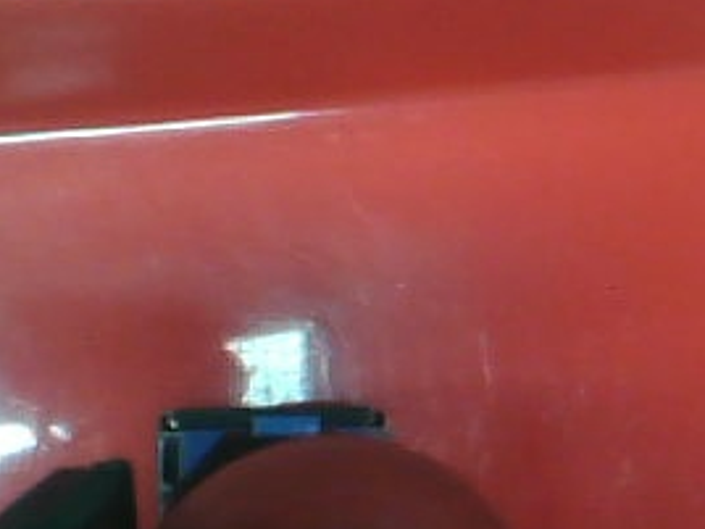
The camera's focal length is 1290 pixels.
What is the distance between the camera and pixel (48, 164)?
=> about 19.0 cm
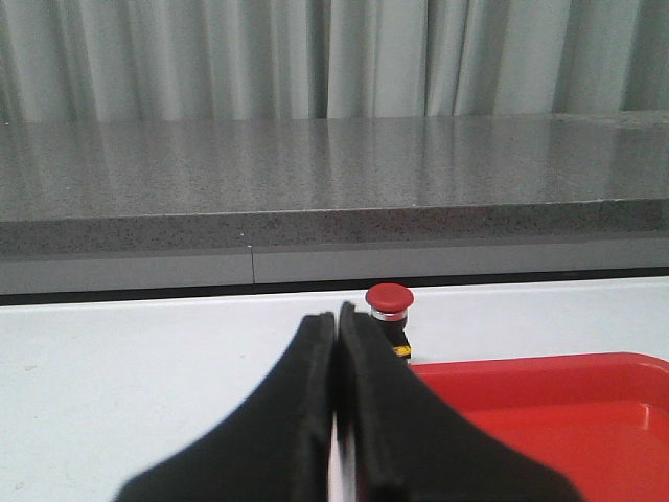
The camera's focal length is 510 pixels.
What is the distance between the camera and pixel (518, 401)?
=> about 39.0 cm
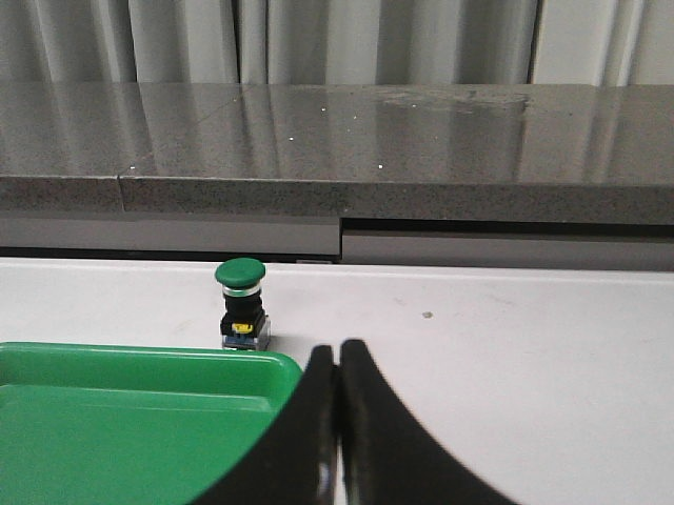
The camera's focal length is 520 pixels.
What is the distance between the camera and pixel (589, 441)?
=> about 34.1 cm
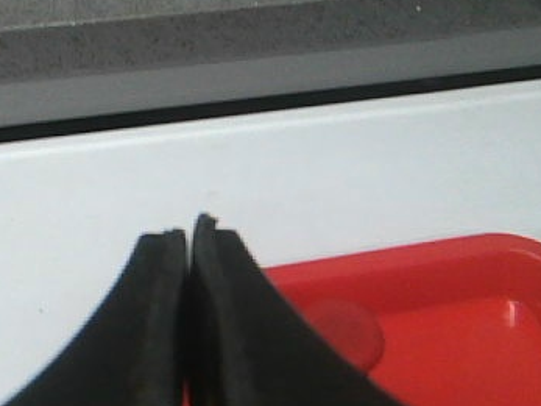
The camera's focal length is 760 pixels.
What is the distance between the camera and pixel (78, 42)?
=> about 51.5 cm
